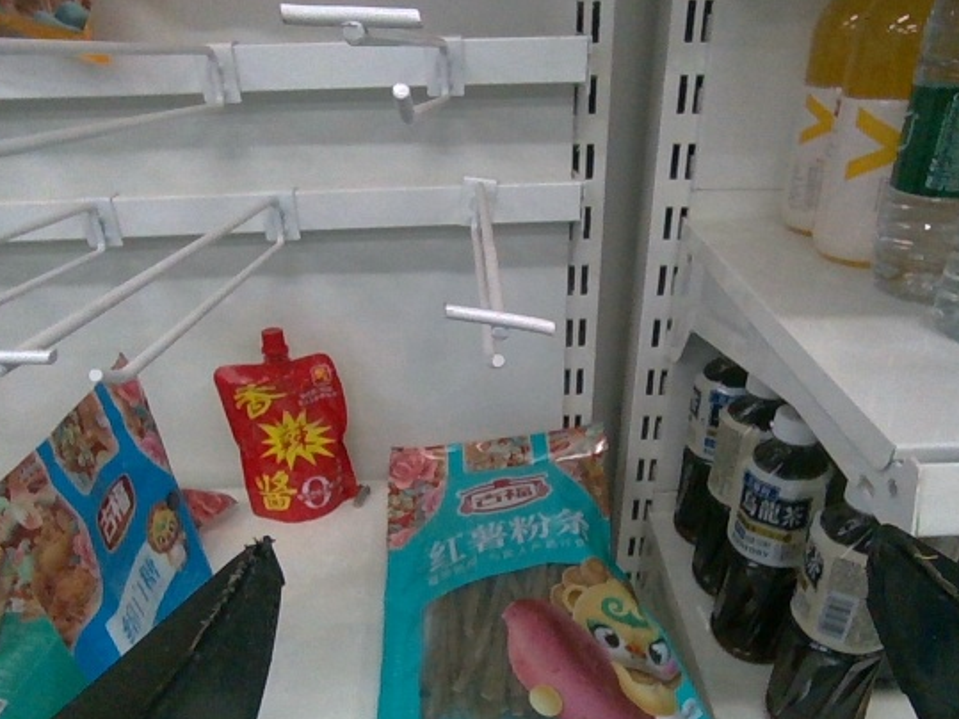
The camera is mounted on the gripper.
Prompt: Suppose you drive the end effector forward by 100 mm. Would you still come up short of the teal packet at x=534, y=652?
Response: yes

